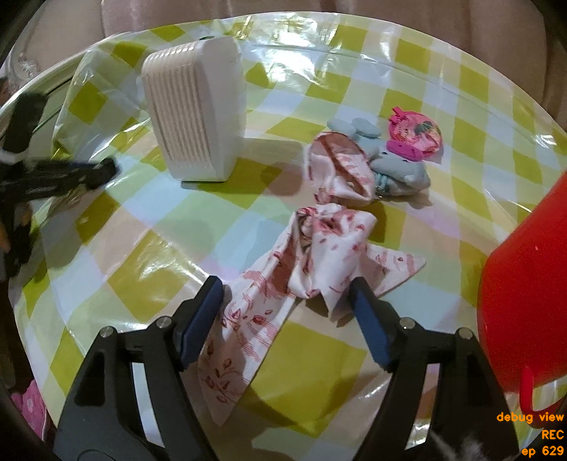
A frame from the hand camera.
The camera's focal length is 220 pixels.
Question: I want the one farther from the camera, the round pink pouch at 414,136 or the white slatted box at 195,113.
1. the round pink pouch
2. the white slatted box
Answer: 1

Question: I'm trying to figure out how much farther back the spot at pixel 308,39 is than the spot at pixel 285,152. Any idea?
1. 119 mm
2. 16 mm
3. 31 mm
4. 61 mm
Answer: 4

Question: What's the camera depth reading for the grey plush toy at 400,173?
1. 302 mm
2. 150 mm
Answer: 2

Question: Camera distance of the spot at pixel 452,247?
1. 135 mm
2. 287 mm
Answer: 1

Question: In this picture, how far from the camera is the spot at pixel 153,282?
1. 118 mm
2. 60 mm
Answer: 1

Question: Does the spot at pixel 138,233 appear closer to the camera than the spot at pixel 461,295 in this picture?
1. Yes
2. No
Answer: 2

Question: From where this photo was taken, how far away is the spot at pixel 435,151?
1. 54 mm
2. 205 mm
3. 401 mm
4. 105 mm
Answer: 2

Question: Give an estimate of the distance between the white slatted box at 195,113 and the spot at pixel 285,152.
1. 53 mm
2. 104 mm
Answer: 2

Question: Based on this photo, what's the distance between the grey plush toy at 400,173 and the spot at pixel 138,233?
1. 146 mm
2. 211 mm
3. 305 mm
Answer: 2

